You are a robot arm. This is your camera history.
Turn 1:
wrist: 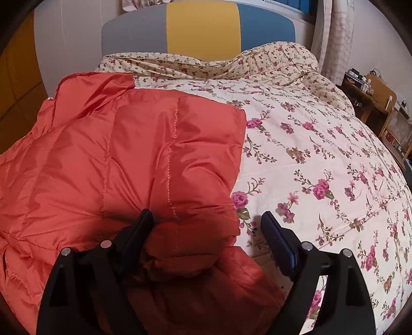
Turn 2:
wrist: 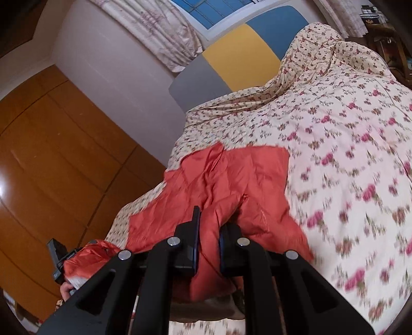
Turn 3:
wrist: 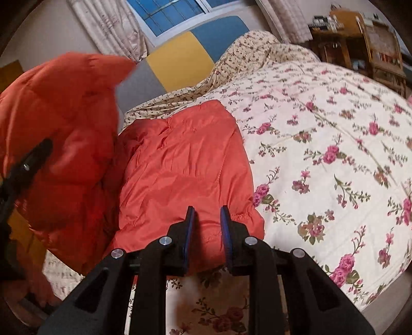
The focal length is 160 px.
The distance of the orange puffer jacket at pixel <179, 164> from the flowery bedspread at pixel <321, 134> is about 7.8 in.
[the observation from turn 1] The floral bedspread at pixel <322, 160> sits 6.4 in from the camera.
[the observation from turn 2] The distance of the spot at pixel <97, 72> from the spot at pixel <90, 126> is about 25.0 in.
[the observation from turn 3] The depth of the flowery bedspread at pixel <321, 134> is 6.9 in.
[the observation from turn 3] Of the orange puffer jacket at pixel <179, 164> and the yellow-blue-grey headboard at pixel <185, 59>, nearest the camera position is the orange puffer jacket.
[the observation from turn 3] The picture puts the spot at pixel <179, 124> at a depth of 9.9 in.
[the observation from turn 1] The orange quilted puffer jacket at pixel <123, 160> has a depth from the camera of 4.5 in.
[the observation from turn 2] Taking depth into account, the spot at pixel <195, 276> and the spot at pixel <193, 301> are 0.8 in apart.
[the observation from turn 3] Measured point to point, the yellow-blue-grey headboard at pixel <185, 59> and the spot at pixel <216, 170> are 41.2 in apart.
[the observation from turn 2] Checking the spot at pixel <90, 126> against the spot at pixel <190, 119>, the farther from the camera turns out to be the spot at pixel <90, 126>.
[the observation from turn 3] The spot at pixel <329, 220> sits 4.3 in from the camera.
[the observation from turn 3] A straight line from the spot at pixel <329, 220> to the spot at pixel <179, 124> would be 9.7 in long.
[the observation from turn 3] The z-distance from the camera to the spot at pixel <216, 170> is 6.5 in.
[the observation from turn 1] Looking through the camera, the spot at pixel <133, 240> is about 2.9 in away.
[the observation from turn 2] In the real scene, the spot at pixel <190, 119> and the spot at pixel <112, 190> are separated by 41.1 in, point to point.
